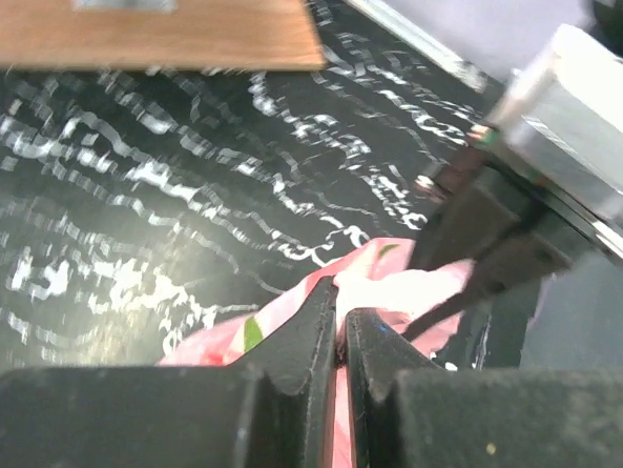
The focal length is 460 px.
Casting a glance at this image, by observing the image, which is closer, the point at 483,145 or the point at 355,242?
the point at 483,145

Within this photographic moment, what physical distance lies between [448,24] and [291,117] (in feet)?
1.16

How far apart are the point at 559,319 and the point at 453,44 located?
1.487 feet

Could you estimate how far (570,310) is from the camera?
584mm

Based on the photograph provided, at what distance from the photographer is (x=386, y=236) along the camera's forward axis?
527mm

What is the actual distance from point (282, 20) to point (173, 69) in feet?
0.53

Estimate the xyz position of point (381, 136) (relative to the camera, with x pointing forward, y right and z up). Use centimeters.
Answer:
(58.2, 9.2, 12.6)

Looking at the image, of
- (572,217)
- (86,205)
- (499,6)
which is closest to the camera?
(572,217)

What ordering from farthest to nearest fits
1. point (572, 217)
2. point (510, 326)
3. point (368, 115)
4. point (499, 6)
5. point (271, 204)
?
point (499, 6) → point (368, 115) → point (510, 326) → point (271, 204) → point (572, 217)

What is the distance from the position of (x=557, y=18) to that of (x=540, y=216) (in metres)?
0.62

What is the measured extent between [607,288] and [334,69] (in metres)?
0.50

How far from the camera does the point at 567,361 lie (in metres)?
0.55

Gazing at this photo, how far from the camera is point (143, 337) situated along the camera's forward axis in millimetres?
404

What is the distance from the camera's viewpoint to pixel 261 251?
46.9 centimetres

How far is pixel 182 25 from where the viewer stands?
0.52 m

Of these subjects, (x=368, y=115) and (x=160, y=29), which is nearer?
(x=160, y=29)

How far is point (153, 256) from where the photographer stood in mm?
432

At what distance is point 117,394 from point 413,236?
20.72 inches

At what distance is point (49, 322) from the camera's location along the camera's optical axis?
15.15 inches

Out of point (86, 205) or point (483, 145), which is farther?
point (86, 205)

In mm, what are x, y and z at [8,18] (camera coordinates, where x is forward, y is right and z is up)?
(457, -290, 208)

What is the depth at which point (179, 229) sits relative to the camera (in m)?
0.45

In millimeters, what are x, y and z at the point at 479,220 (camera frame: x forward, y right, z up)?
(178, 68, 6)
